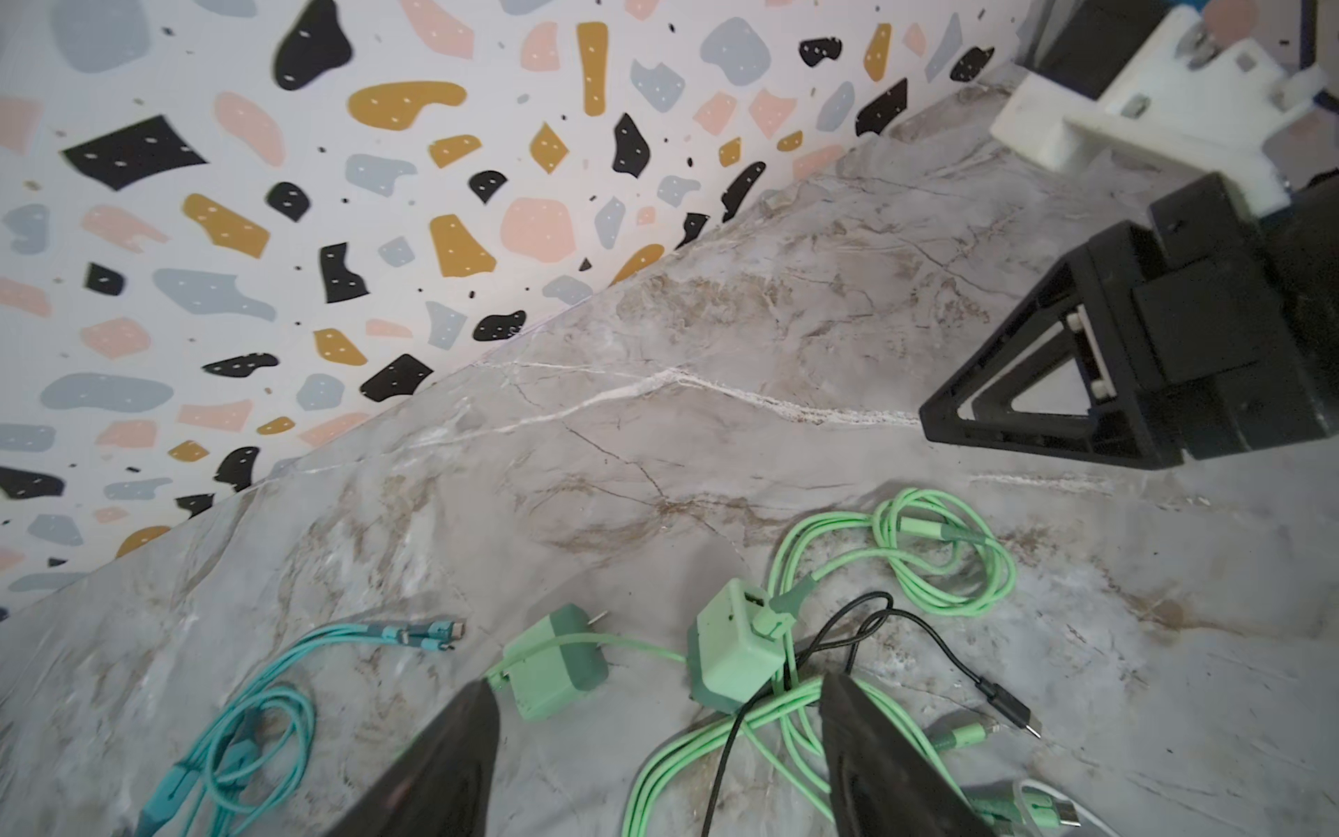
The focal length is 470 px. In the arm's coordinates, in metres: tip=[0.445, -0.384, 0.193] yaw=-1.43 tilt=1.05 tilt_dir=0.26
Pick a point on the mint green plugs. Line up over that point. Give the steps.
Mint green plugs: at (736, 655)
Going straight down, the gripper lands at: (728, 730)
Offset right in the image: about 0.009 m
Offset up in the image: about 0.026 m
Image right, in the arm's axes = (cos(yaw), sin(yaw)) = (cos(-1.43), sin(-1.43)) = (0.140, -0.990)
Image up, in the arm's axes = (-sin(yaw), cos(yaw)) = (0.990, 0.140)
Move = offset right * image right + offset up * image up = 0.009 * (0.140, -0.990) + 0.026 * (0.990, 0.140) = (0.027, -0.005) m
New position = tip + move = (0.445, -0.384) + (0.027, -0.005) = (0.472, -0.389) m
Distance to move = sqrt(0.027^2 + (-0.005)^2) = 0.027 m
Lined up already (within 0.02 m)? 0.027 >= 0.02, so no
